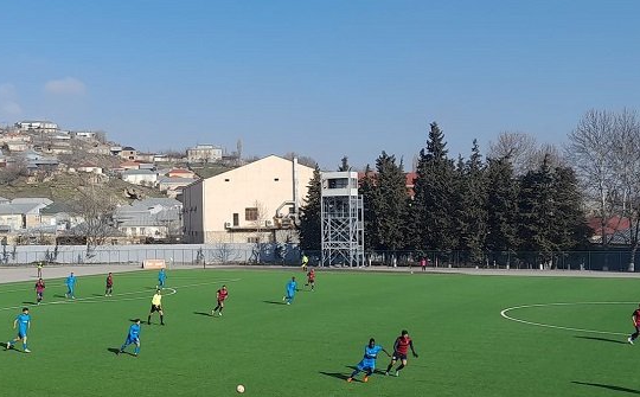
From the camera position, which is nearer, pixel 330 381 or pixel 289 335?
pixel 330 381

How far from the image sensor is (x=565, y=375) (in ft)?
79.0

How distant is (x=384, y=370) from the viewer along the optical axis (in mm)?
25017

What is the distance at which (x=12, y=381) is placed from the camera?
24340mm

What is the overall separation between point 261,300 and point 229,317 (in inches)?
336

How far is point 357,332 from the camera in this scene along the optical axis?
34.0 m

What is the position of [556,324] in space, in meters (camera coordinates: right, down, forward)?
(10.56, 5.62, 36.01)

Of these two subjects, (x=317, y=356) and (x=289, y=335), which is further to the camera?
(x=289, y=335)

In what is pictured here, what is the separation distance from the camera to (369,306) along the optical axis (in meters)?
44.6

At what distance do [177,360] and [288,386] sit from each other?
19.7 feet

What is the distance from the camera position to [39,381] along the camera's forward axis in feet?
79.7

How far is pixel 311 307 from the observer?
146ft

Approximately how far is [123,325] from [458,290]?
82.8ft

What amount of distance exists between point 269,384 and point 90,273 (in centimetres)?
5697

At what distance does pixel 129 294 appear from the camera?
54087 mm

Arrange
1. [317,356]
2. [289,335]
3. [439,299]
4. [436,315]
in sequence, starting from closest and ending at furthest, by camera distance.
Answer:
[317,356] < [289,335] < [436,315] < [439,299]

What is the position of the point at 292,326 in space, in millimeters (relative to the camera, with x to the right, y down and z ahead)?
(-1253, 5765, 36271)

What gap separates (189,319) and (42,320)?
7.31m

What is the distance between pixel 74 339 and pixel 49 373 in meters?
7.68

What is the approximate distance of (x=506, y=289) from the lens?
54.8 metres

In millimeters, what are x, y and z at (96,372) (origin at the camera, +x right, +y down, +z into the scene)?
(-7071, 5518, 25469)

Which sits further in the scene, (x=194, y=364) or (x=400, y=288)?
(x=400, y=288)

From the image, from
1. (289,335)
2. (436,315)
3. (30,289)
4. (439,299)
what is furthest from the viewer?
(30,289)
